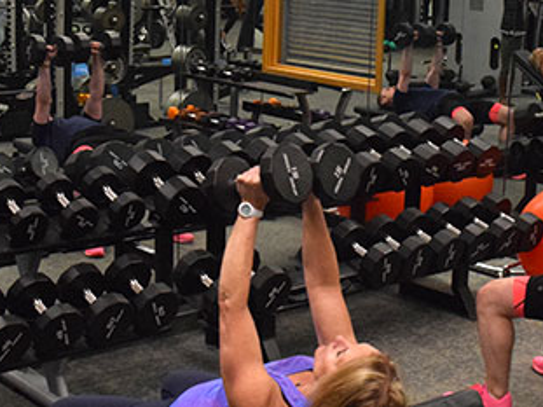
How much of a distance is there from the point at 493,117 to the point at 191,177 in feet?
6.30

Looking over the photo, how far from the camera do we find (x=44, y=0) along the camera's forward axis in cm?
611

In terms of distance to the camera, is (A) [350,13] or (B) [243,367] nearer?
(B) [243,367]

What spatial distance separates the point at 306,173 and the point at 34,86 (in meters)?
3.28

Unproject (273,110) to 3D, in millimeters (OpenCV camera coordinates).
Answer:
(9, -459, 5699)

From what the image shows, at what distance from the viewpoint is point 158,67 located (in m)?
7.33

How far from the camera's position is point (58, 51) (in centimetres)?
465

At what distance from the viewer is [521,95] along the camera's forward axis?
5.22 metres

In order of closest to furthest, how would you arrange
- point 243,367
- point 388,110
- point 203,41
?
point 243,367
point 388,110
point 203,41

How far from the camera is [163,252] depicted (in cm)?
373

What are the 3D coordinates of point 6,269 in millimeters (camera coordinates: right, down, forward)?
(-1075, 269, 4662)

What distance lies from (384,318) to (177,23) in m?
3.48

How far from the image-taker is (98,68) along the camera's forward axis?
192 inches

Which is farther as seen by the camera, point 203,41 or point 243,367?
point 203,41

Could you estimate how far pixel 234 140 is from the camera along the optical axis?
13.9 feet

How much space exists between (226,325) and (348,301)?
2.24 metres

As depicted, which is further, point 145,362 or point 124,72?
point 124,72

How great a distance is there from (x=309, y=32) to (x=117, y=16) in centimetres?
186

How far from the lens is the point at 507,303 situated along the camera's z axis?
329 cm

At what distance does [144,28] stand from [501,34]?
2904mm

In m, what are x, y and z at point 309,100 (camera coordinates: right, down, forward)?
(0.18, -0.49, 5.50)

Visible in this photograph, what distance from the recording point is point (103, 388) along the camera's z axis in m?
3.51

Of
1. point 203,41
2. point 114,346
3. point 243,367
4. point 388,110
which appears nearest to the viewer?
point 243,367
